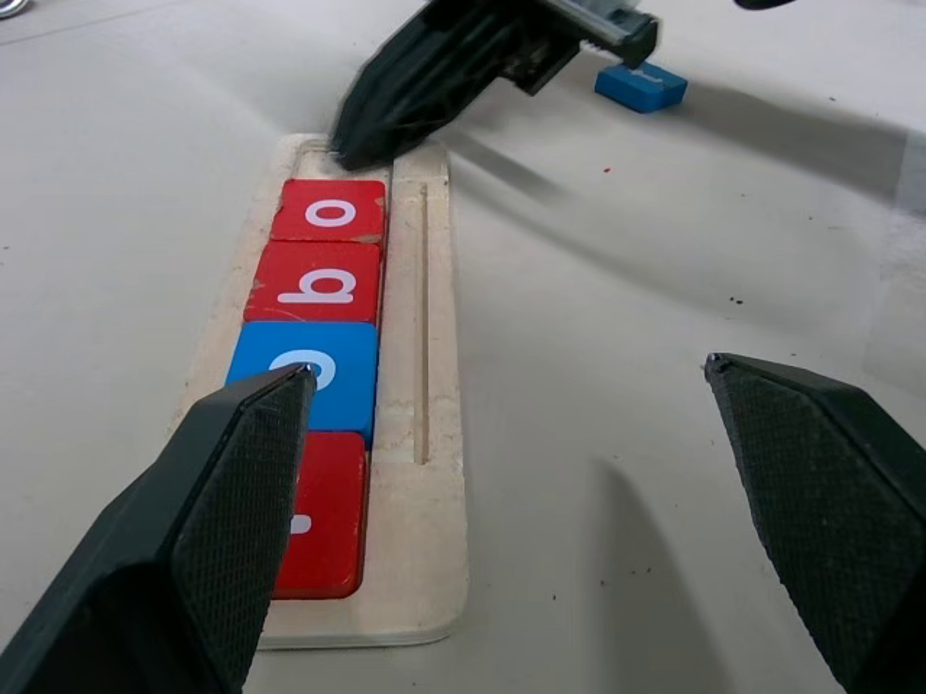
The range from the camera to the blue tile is 24.8 cm.
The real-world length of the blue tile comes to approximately 3.9 cm.
